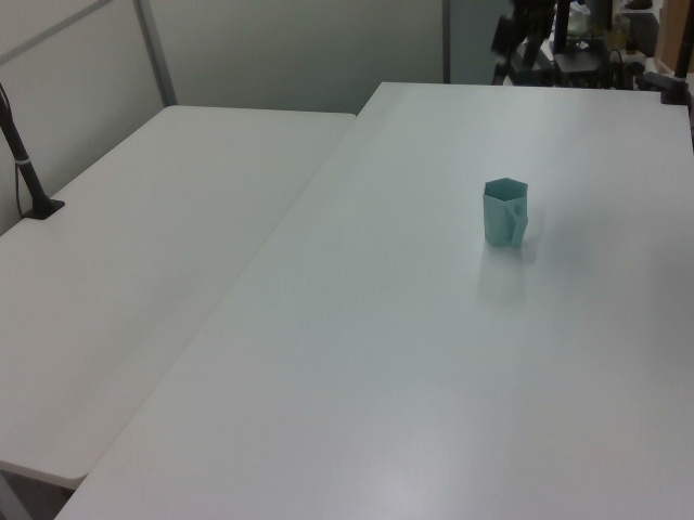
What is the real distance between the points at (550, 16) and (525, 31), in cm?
8.7
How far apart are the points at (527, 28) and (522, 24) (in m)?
0.013
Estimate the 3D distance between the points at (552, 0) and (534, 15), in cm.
4.0
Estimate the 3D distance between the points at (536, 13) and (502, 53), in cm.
9.4
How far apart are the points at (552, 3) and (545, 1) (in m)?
0.017
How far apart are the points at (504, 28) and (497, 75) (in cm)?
8.5
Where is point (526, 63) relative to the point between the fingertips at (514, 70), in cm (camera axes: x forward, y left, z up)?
2.5, -2.8, 2.1
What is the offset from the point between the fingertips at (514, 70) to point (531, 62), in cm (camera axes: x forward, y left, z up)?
1.8, -3.5, 2.0
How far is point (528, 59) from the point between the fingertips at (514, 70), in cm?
4.4
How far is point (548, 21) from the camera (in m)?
1.134
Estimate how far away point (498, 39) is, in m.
1.074
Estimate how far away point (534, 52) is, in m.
1.158
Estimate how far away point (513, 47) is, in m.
1.082
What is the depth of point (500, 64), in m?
1.101
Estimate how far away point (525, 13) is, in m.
1.062
